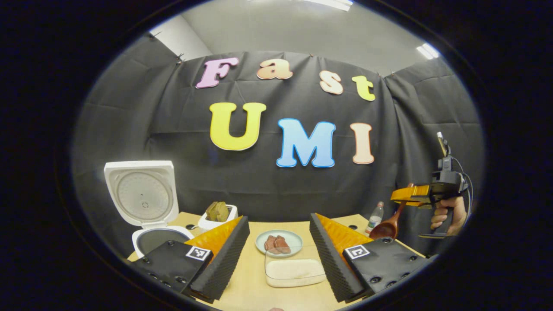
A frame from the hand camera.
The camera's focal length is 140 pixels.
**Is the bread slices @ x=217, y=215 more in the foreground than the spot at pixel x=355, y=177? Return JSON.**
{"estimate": true}

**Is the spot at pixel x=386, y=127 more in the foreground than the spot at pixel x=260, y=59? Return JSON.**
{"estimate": true}

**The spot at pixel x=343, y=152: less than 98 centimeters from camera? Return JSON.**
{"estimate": true}

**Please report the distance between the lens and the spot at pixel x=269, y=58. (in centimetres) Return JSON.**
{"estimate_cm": 79.5}

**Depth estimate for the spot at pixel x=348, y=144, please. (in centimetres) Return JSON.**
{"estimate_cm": 77.1}

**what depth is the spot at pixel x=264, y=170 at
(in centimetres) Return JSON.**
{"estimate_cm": 78.6}

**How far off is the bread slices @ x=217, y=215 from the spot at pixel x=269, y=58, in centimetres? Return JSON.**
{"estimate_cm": 118.6}

